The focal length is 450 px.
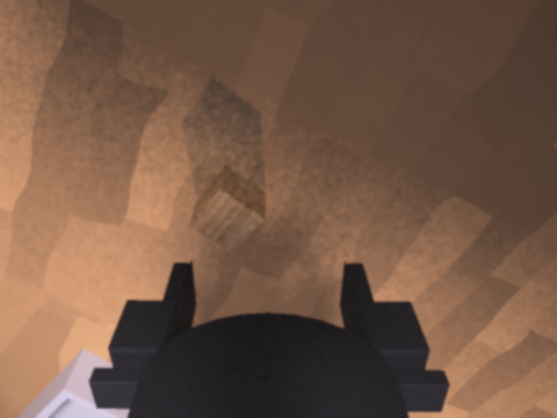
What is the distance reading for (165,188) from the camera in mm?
271

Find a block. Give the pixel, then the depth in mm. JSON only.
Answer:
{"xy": [229, 209], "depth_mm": 244}

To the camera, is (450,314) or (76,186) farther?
(450,314)

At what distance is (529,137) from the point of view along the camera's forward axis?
25.6 centimetres

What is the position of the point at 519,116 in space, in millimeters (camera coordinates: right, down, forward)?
(130, -50, 250)

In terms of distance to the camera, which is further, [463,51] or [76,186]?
[76,186]

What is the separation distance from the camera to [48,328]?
13.04 inches

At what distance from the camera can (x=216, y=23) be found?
224mm

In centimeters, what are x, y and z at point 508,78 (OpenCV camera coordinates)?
(11.9, -6.8, 23.9)

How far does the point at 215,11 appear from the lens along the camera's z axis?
0.726 ft

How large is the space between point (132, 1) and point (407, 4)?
0.440 feet

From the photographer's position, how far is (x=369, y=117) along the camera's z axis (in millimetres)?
250

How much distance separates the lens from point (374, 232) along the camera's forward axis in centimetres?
28.8

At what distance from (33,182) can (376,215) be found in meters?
0.212

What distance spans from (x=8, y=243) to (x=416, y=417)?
342mm

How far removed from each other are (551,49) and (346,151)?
0.368 ft

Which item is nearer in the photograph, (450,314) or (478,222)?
(478,222)

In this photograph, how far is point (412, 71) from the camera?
0.777ft
